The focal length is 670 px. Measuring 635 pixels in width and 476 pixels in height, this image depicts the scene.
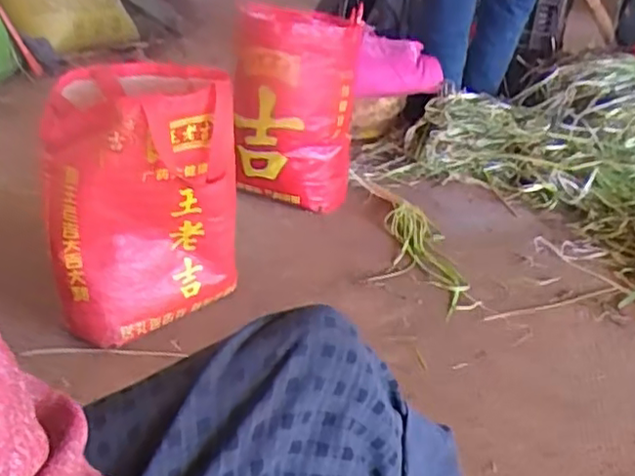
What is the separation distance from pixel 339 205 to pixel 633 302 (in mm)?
606

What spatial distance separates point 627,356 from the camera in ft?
3.550

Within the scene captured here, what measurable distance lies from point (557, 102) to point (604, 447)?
104.0cm

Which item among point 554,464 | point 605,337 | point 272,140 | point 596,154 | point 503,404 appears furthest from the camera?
point 596,154

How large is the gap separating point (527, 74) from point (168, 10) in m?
1.506

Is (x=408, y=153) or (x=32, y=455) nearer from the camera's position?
(x=32, y=455)

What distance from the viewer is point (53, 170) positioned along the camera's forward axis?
926mm

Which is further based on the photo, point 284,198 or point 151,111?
point 284,198

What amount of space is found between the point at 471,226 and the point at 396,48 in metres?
0.533

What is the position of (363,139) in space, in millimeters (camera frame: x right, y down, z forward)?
(125, -265, 1812)

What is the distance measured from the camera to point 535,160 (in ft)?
5.187

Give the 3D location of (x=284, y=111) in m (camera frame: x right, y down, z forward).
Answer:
(-0.064, -0.247, 1.311)

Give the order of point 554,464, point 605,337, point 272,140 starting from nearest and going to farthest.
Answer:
point 554,464
point 605,337
point 272,140

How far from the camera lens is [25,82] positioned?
210.8 centimetres

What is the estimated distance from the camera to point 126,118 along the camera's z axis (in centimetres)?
88.1

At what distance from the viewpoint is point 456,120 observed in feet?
5.629

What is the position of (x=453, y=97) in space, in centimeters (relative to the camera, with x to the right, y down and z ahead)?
(36.5, -37.8, 180.0)

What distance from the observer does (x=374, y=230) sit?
4.713 ft

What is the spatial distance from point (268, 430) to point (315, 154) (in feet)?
3.327

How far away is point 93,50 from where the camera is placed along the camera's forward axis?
2.359m

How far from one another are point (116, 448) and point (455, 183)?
1.314 metres

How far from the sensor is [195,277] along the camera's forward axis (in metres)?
1.076

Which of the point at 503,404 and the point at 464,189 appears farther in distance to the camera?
the point at 464,189
